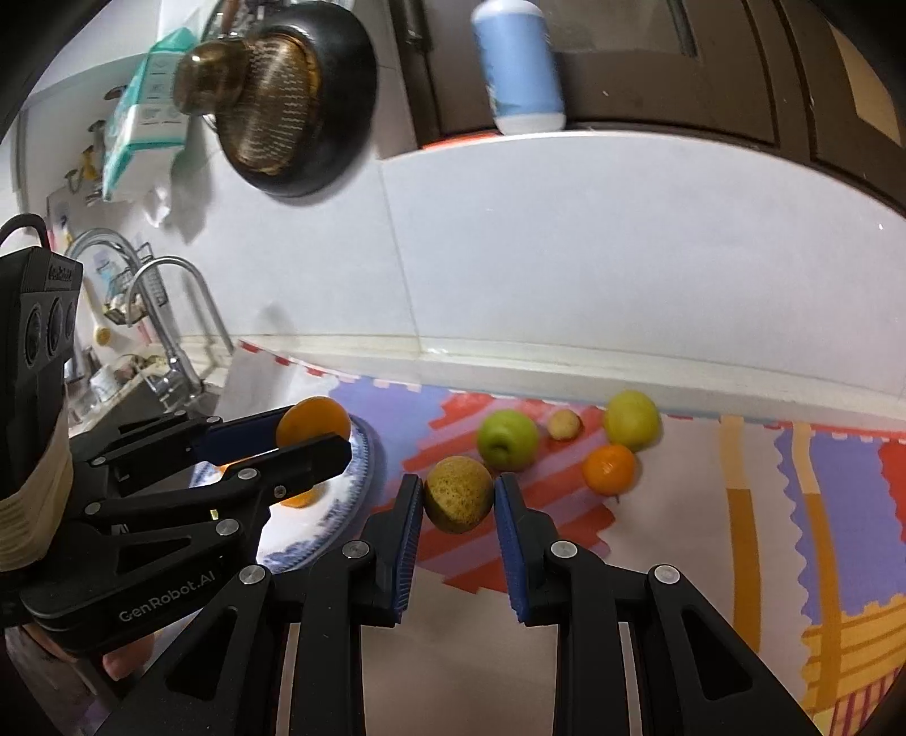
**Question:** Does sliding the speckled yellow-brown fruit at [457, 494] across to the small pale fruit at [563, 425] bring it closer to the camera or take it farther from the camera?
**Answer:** farther

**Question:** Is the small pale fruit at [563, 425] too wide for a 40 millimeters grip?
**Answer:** no

